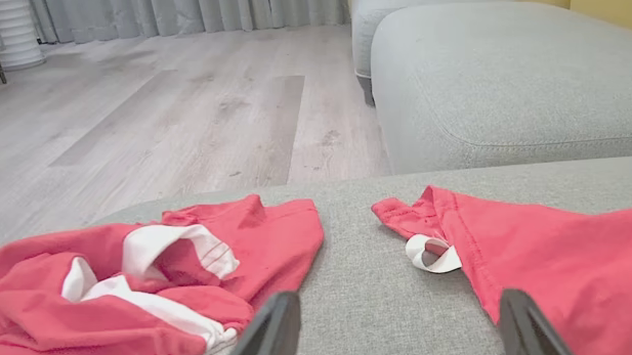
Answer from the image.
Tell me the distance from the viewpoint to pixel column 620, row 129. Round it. 23 inches.
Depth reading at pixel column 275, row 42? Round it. 127 inches.
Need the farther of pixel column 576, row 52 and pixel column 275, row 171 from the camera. Pixel column 275, row 171.
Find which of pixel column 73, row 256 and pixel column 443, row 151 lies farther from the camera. Pixel column 443, row 151.
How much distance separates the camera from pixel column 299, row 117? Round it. 74 inches.
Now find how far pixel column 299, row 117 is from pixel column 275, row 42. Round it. 59 inches.
